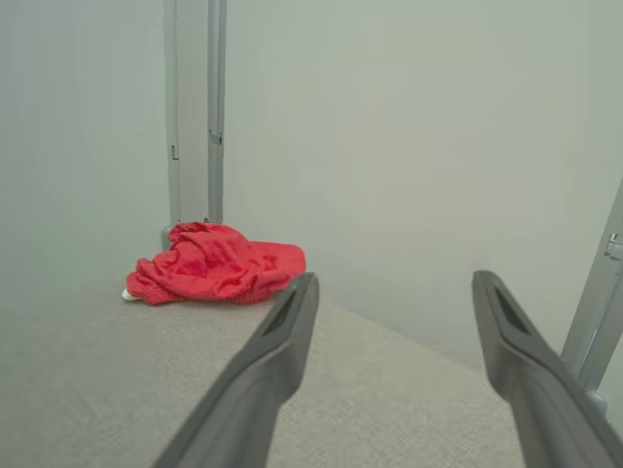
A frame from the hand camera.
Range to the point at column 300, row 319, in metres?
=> 0.091 m.
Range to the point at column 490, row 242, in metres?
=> 0.637 m.
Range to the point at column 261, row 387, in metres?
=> 0.075 m.
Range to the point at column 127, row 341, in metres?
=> 0.417 m.
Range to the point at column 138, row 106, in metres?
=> 1.007 m.
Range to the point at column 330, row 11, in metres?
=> 0.820 m.
